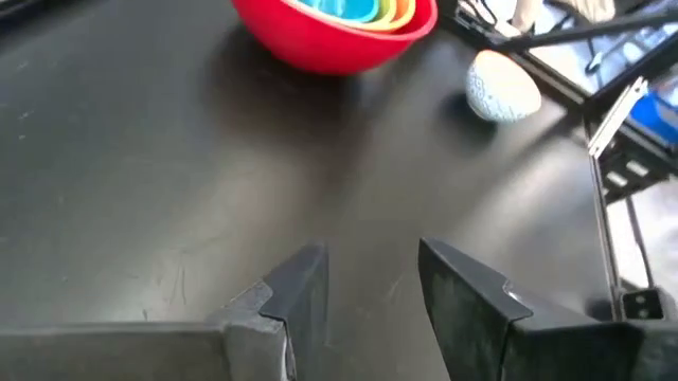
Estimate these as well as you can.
> I want to know how far the point at x=503, y=90 is from the camera. Give it in centimeters.
I'd say 48.7cm.
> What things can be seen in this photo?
Nested colorful bowls, a patterned white and orange object, gripper fingers, a dark tabletop
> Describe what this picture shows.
Two dark gripper fingers reach over a dark, shiny surface holding a red bowl with other colorful bowls nested inside it and a rounded white and orange object with a pattern.
> In this image, which is closer: the spot at pixel x=595, y=185 or the spot at pixel x=491, y=217?
The spot at pixel x=491, y=217 sits closer.
